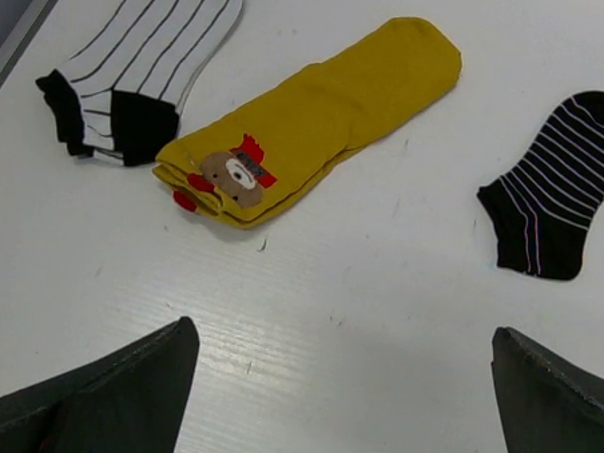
Q1. Is the black-and-white sock at pixel (543, 205)'s pixel column index in the image higher than the yellow sock at pixel (246, 167)'s?
A1. yes

Q2. Filling the blank in 'the yellow sock at pixel (246, 167) is to the ___ of the black-and-white sock at pixel (543, 205)', which word makes it true, right or left?
A2. left

